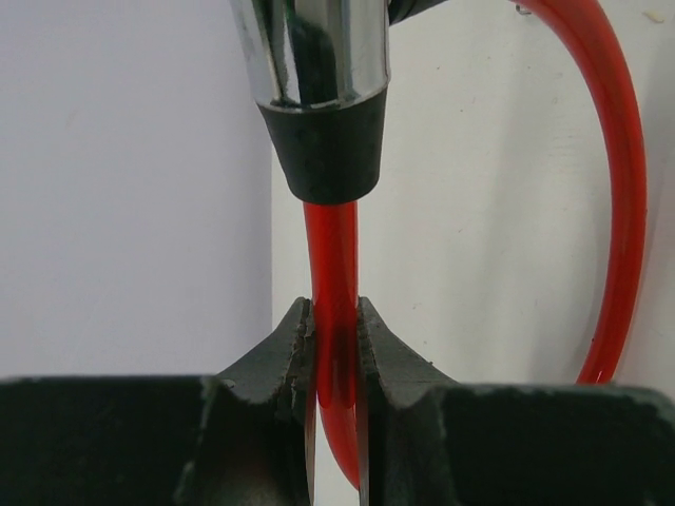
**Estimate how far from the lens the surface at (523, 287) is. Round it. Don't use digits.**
Twenty-four centimetres

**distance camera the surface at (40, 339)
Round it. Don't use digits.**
Forty-eight centimetres

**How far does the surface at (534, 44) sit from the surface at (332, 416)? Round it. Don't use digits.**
Twenty-one centimetres

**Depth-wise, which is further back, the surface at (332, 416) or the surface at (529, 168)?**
The surface at (529, 168)

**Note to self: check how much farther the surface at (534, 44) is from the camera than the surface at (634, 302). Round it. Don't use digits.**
Four centimetres

